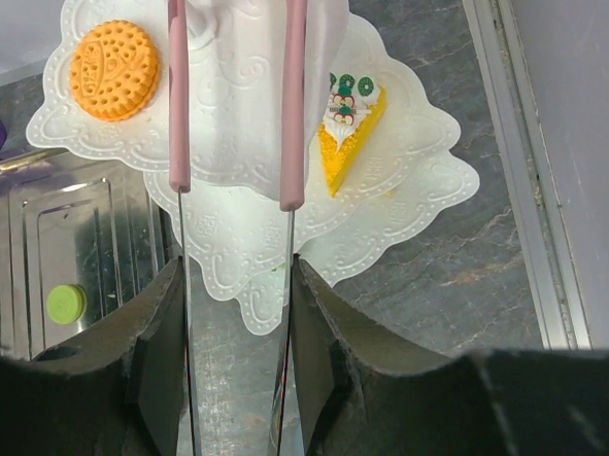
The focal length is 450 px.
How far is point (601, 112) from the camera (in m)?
0.311
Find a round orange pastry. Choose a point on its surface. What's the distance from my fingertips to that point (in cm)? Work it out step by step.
Where the fingertips would meet: at (240, 267), depth ≈ 15.0 cm
Round orange pastry: at (114, 62), depth ≈ 20.9 cm
Ahead = object depth − fingertip depth = 20.9 − 15.0 = 5.9 cm
Right of the fingertips ≈ -6.0 cm
Down from the fingertips ≈ -9.0 cm
Total distance = √(ahead² + right² + down²) = √(5.9² + (-6.0)² + (-9.0)²) = 12.3 cm
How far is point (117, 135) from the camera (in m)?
0.213
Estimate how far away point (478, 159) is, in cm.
40.1
